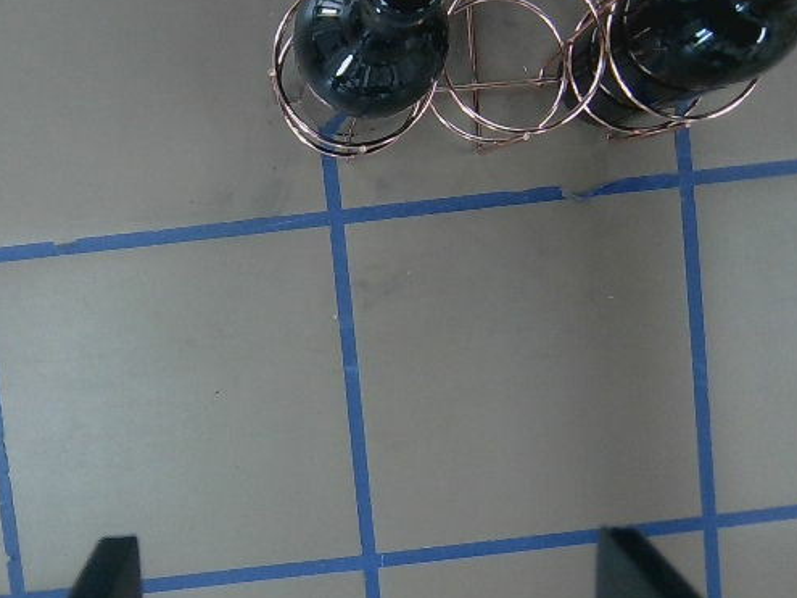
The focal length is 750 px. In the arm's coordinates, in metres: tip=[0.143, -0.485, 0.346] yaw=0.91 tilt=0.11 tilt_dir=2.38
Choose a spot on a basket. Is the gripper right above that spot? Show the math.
Basket: at (496, 47)
Spot straight below the gripper: (322, 356)
Offset right in the image ≈ 0.120 m
Offset up in the image ≈ 0.203 m
Image right, in the arm's axes = (cos(yaw), sin(yaw)) = (cos(0.91), sin(0.91)) = (0.614, 0.790)
Image up, in the arm's axes = (-sin(yaw), cos(yaw)) = (-0.790, 0.614)
Move = offset right * image right + offset up * image up = 0.120 * (0.614, 0.790) + 0.203 * (-0.790, 0.614) = (-0.087, 0.219) m
Target = tip + move = (0.143, -0.485) + (-0.087, 0.219) = (0.056, -0.266) m
Length of the move = sqrt((-0.087)^2 + 0.219^2) = 0.236 m
Lined up (within 0.02 m)? 0.236 >= 0.02, so no
